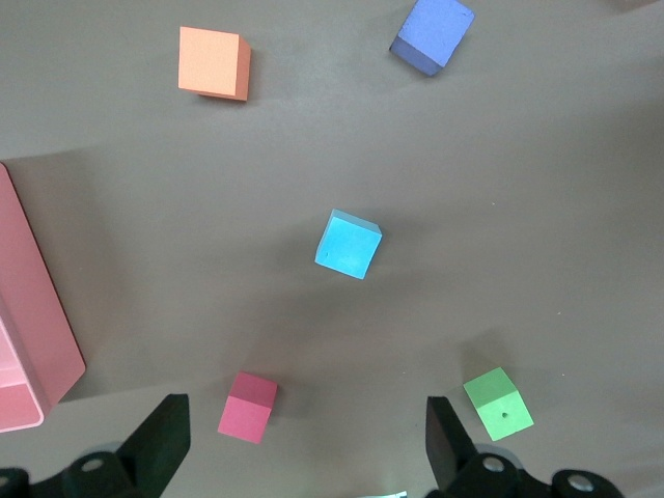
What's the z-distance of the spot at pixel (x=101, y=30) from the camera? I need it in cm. 46.0
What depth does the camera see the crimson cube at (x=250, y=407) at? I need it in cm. 52.6
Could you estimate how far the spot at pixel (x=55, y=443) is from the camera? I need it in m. 0.606
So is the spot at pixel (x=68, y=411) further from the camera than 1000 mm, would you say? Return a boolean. False
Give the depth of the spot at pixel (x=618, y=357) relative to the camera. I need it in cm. 57.4
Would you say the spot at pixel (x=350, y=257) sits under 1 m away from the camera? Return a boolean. True
